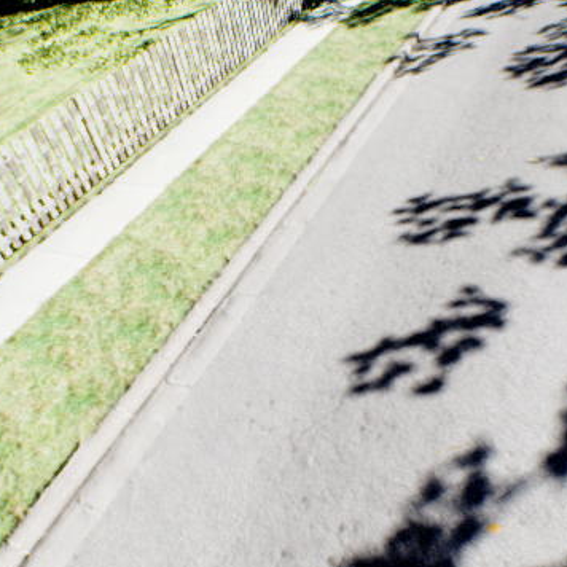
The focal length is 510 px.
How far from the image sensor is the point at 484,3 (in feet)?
38.0

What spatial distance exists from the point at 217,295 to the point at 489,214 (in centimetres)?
318

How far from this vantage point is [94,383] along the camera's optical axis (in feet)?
15.8

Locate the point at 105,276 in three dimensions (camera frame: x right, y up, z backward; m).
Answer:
(-2.20, 0.06, -6.22)

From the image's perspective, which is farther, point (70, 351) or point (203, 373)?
point (70, 351)

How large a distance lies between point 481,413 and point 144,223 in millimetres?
4961

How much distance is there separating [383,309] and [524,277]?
1.37 metres

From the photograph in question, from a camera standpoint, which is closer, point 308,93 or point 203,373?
point 203,373

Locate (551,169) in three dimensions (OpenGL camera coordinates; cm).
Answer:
(316, 130, -641)

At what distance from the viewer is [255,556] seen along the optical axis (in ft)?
11.1

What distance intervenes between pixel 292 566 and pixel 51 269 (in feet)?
16.3

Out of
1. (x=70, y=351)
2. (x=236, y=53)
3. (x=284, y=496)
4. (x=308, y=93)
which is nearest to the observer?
(x=284, y=496)

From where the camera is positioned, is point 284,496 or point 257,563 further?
point 284,496

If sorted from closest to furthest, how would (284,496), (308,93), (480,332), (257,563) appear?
(257,563)
(284,496)
(480,332)
(308,93)

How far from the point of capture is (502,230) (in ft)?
18.7

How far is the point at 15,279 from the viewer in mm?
6562

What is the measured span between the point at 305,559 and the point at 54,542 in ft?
6.53

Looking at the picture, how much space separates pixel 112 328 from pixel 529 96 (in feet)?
22.2

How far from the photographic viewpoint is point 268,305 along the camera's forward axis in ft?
17.9

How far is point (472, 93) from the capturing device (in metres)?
8.43

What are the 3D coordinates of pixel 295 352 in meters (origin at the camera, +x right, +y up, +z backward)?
(0.10, -0.68, -4.84)

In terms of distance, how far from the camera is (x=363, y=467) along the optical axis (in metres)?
3.79

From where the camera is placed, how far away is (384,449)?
388 cm
